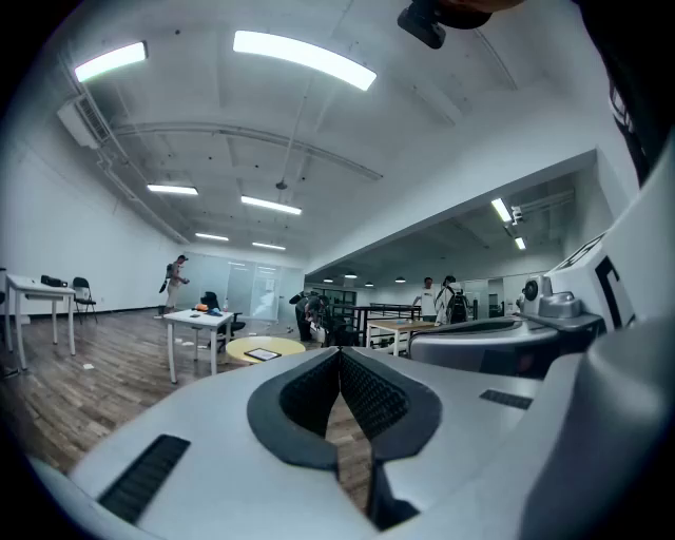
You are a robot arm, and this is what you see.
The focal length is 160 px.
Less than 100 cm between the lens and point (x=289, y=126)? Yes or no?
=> No
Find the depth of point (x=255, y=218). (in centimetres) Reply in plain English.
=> Point (x=255, y=218) has a depth from the camera of 527.8 cm.
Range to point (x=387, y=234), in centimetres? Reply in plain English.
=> Point (x=387, y=234) lies at roughly 249.9 cm from the camera.
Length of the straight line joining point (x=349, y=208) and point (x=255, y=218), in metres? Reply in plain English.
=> Measured in 3D, the distance from point (x=349, y=208) to point (x=255, y=218) is 3.606 m.
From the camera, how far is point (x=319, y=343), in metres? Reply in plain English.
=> Point (x=319, y=343) has a depth from the camera of 3.685 m.
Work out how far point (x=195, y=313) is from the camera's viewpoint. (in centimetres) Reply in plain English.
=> The estimated depth of point (x=195, y=313) from the camera is 154.0 cm.
